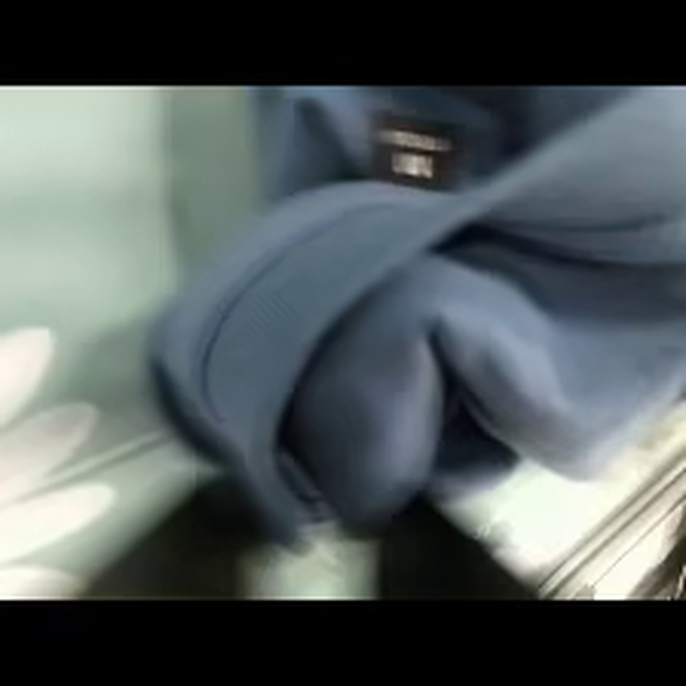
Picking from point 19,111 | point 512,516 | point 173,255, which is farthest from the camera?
point 512,516

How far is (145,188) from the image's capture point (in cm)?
14.4

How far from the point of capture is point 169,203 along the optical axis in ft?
0.491

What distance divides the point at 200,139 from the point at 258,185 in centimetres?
1.9

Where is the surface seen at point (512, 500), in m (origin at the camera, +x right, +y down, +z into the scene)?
(0.086, 0.065, 0.326)

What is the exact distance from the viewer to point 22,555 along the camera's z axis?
157mm

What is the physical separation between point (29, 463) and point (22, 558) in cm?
2.3

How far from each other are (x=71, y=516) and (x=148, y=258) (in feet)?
0.195

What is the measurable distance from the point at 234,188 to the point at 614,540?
1.274 feet

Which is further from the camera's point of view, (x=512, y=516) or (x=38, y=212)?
(x=512, y=516)

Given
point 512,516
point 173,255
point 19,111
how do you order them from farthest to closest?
1. point 512,516
2. point 173,255
3. point 19,111

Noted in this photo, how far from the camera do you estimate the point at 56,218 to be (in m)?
0.134

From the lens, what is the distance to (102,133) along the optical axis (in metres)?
0.134

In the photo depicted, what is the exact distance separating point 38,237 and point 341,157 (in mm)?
72

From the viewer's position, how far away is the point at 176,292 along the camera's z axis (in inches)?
6.24

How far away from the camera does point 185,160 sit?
0.148 metres

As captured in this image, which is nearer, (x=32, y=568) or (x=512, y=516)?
(x=32, y=568)

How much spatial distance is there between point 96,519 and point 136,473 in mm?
13

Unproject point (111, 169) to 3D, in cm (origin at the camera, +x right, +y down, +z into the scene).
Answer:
(-3.9, -3.5, 13.8)

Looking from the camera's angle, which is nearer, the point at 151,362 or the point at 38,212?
the point at 38,212

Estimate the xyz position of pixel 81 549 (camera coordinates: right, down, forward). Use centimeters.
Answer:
(-5.4, 4.4, 16.7)

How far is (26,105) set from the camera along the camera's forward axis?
123 mm

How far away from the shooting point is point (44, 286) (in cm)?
13.8
